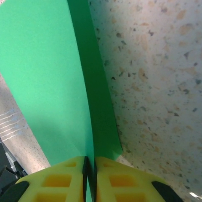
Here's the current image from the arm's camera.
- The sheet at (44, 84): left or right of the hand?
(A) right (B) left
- (B)
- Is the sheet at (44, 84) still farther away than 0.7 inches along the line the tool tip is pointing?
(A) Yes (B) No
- (A)
